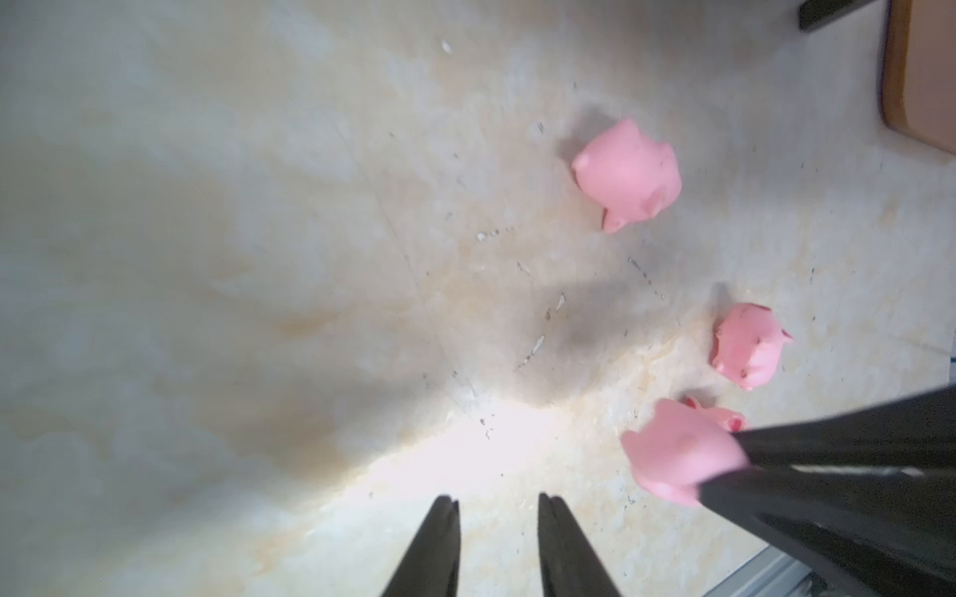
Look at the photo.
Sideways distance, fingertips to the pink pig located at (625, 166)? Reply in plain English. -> About 5.4 cm right.
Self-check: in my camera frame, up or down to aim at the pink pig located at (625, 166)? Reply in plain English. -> Nudge it up.
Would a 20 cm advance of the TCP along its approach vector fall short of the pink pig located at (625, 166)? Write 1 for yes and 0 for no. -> 0
